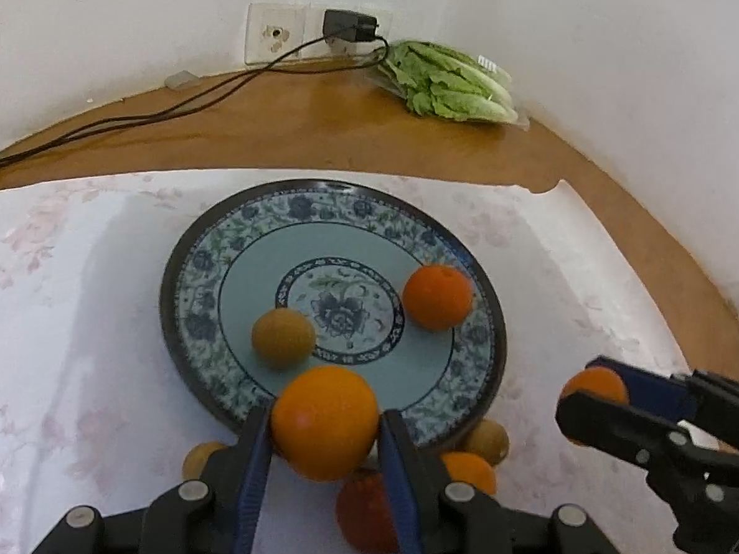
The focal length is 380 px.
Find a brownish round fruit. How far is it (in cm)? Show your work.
Pixel: (283, 338)
Opposite edges: (250, 339), (317, 339)
Apparent size = 317 - 250 = 67 px
True size ≈ 2.8 cm
Depth = focal length × true size / apparent size = 380 × 2.8 / 67 = 15.9 cm
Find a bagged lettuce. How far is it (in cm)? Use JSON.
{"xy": [453, 86], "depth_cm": 38.8}
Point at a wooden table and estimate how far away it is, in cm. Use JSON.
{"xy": [276, 132], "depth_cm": 31.6}
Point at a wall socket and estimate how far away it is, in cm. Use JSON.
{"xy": [276, 33], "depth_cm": 39.1}
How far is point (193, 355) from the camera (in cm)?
15.6
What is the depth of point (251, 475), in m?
0.09
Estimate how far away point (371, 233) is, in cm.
23.0
